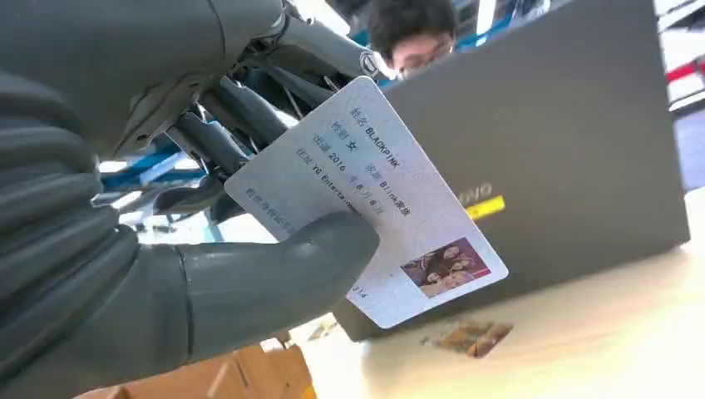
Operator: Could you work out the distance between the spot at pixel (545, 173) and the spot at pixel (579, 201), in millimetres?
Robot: 43 mm
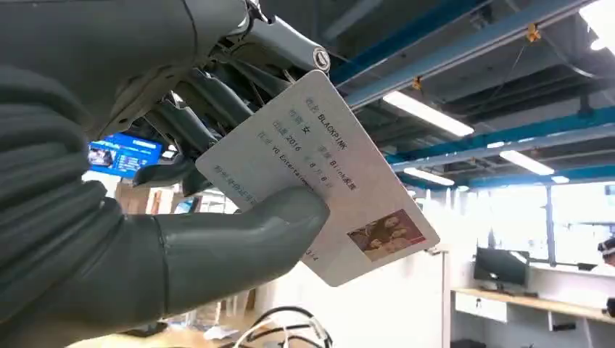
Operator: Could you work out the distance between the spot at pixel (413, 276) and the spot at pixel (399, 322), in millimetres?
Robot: 65 mm
